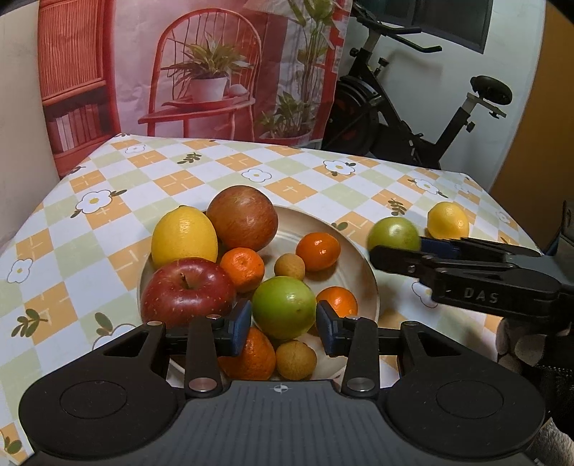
- By the rule that equal-sized things look smaller with distance, which of two equal-sized objects at these positions would seem largest, the small brown fruit seen at column 296, row 358 or the brownish fruit seen at column 244, row 219?
- The small brown fruit
- Suppose a calibration error shifted a marker from the green lime seen at column 391, row 232 to the small brown fruit seen at column 296, row 358. In which direction is the shift, right or left?
- Left
- To slide the green lime seen at column 391, row 232 until it touches the brownish fruit seen at column 244, row 219, which way, right or left, must the green lime seen at column 391, row 232 be pushed as seen in the image?
- Left
- To make 'the small brown fruit seen at column 296, row 358 is ___ the camera than the brownish fruit seen at column 244, row 219' true, which would you put in the blank, closer to or farther from?
- Closer to
- Compared with panning right, does panning the camera left carry less or more chance of the yellow lemon seen at column 184, row 232 blocking the middle of the view?
- More
- If the robot pushed the small brown fruit seen at column 296, row 358 sideways toward the yellow lemon seen at column 184, row 232, would it push to the right or left, as seen by the camera?
- Left
